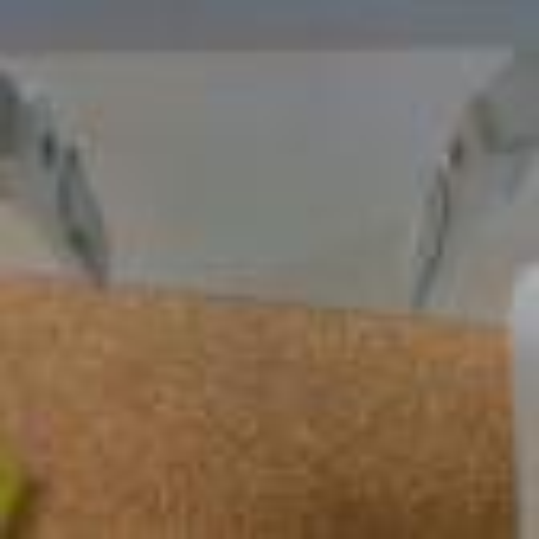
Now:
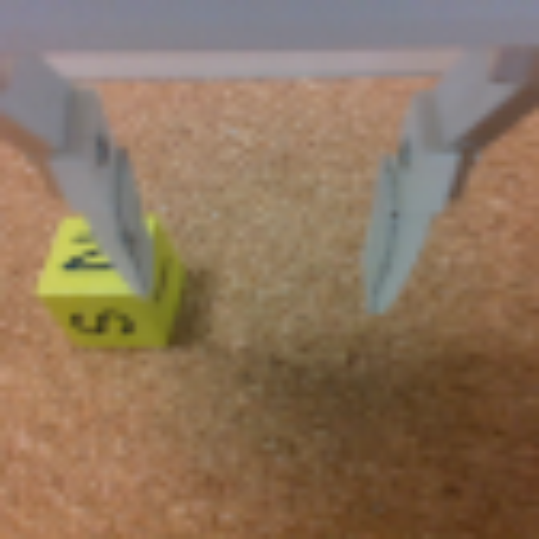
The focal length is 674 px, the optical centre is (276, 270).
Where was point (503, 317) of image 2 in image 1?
out of view
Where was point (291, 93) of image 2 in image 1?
[156, 306]
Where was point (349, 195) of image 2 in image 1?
[185, 415]
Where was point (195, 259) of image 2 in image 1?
[34, 469]
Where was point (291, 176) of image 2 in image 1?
[139, 390]
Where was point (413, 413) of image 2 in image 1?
out of view
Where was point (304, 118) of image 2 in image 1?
[162, 333]
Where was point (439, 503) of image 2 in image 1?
out of view
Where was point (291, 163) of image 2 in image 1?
[141, 377]
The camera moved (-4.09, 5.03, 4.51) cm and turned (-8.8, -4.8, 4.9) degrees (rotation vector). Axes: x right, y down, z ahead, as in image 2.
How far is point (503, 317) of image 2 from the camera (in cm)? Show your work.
Match in image 1: out of view, so can't triangulate
Depth by eye ≈ 22.6 cm
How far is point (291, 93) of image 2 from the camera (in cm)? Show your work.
Match in image 1: (156, 306)
Lens distortion: small
Without the rotation = (156, 306) rotated by (8.8, 4.8, -4.9) degrees = (212, 210)
Disparity in y = 210 − 93 = 117 px
Pixels from centre = 210 − 270 = -60 px
Depth = (focal length × move down − pixels from centre × move ahead) ÷ disparity = (674 × 5.03 − (-60) × 4.51) ÷ 117 = (3390.22 − (-270.6)) ÷ 117 = 3660.82 ÷ 117 = 31.3 cm
